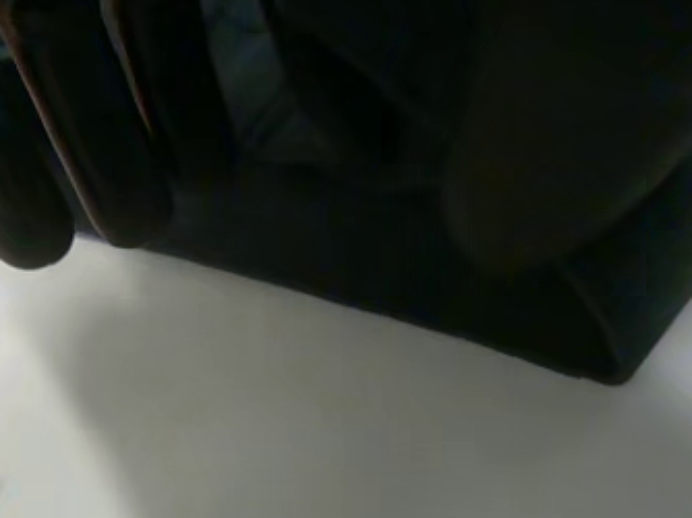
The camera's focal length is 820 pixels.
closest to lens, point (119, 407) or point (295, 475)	point (295, 475)
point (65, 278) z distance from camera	194 mm
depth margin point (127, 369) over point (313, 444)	27 mm
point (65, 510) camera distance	146 mm
